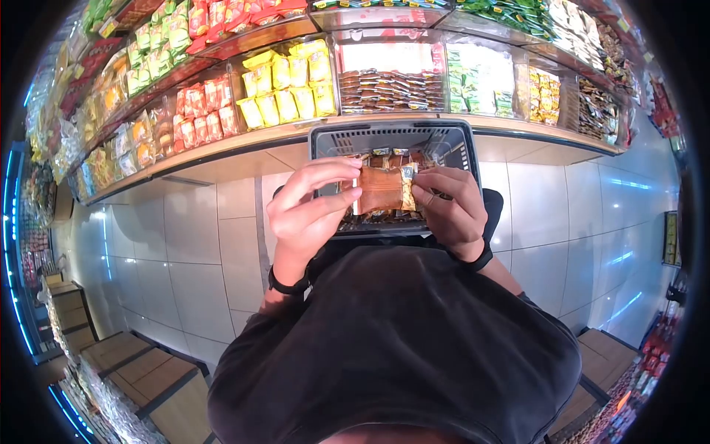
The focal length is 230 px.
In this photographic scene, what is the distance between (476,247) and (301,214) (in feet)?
0.858

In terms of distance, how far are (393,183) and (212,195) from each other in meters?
1.347

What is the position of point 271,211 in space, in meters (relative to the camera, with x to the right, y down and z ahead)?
(-0.076, -0.011, 0.218)

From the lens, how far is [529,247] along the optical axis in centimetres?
106.3

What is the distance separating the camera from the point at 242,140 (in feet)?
2.100

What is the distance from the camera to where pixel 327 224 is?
25.1cm

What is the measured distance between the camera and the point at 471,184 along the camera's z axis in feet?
0.687

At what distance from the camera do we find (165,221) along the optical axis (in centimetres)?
127.4

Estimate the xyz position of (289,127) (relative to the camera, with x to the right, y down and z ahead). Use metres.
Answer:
(-0.168, -0.270, 0.596)

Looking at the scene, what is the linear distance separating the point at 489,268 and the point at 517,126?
0.557 m

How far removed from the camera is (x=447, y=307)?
9.16 inches

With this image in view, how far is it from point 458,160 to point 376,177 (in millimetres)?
552

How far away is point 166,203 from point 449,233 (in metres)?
1.768

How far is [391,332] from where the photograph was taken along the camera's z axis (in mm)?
215

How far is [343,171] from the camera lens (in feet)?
0.702

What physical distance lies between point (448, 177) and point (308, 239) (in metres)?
0.164

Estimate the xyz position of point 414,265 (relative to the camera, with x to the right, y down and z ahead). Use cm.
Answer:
(10.8, 6.9, 35.4)

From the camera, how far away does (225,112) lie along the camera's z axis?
555mm
